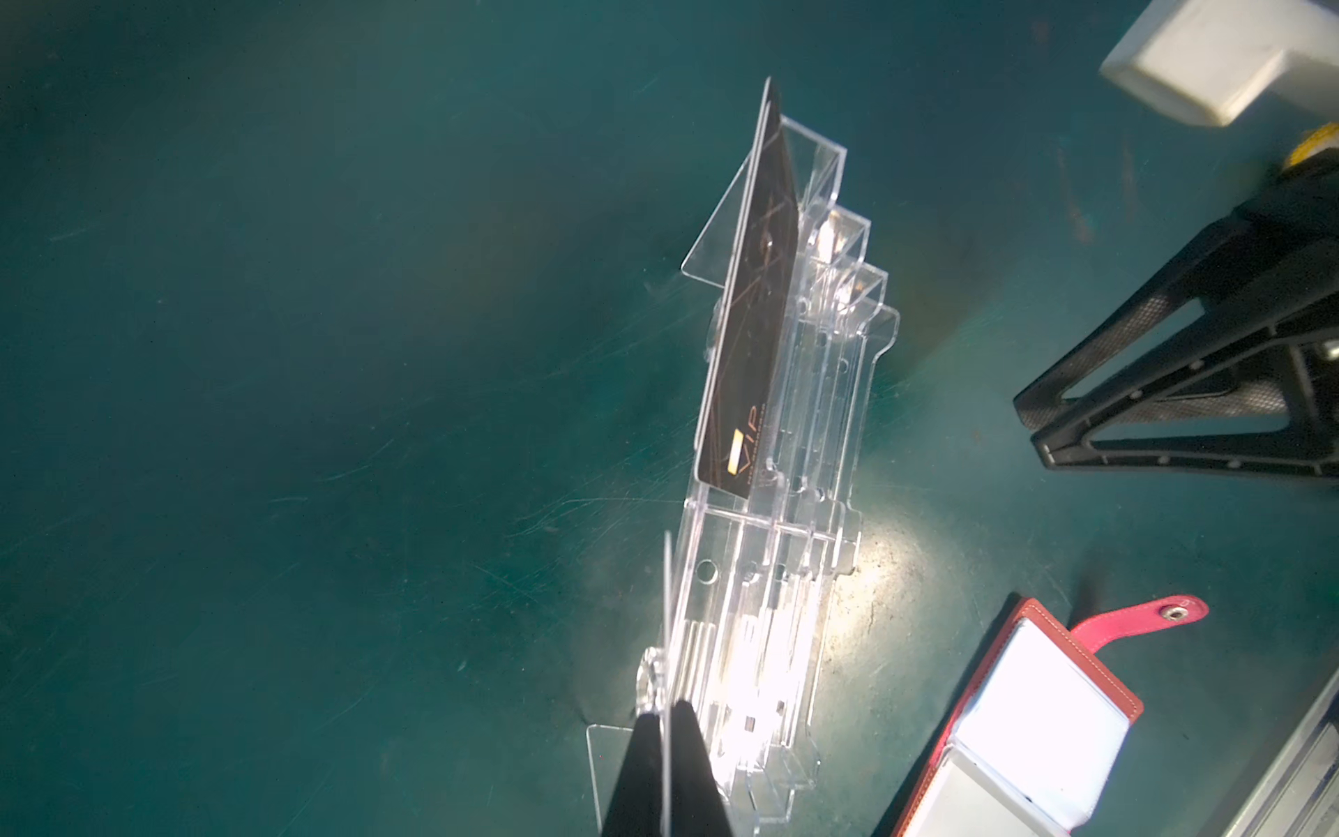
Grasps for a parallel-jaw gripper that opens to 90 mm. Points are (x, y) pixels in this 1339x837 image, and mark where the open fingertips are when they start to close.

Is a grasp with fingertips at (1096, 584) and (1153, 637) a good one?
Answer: Yes

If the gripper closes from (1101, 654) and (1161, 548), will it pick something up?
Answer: No

